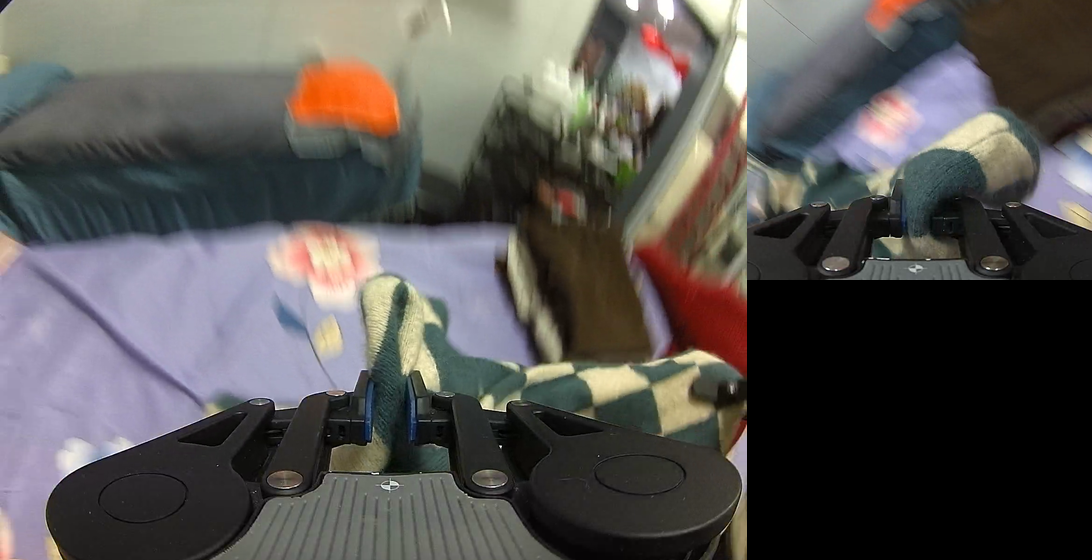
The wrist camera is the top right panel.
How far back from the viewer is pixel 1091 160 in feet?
0.929

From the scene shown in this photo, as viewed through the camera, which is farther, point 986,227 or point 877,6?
point 877,6

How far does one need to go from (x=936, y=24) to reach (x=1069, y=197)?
31.62 inches

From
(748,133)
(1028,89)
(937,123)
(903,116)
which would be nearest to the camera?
(1028,89)

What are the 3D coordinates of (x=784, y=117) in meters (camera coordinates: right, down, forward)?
(-0.735, -0.117, 1.340)

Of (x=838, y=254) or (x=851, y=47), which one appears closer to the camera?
(x=838, y=254)

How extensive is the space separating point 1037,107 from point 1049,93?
0.074 ft

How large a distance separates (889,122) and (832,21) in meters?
1.381

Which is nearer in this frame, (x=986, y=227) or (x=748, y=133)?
(x=986, y=227)

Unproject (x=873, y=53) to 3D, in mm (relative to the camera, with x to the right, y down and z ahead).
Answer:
(-178, -329, 994)

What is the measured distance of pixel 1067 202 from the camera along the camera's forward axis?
28.0 centimetres

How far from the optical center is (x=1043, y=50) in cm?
30.1

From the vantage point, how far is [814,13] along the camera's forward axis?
1588mm

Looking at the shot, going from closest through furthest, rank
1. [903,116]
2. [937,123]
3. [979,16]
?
[979,16], [937,123], [903,116]

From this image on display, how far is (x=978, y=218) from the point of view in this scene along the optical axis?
0.082 metres

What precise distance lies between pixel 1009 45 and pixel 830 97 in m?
1.016

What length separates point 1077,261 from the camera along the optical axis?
0.176 feet

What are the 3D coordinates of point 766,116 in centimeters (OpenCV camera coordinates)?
(-99.5, -14.4, 155.9)

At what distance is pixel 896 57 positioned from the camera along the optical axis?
3.293 feet

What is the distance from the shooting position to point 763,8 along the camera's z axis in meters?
1.538

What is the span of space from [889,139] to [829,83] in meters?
0.694

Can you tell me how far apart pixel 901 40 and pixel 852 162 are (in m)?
0.538

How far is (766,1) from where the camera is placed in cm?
149.3
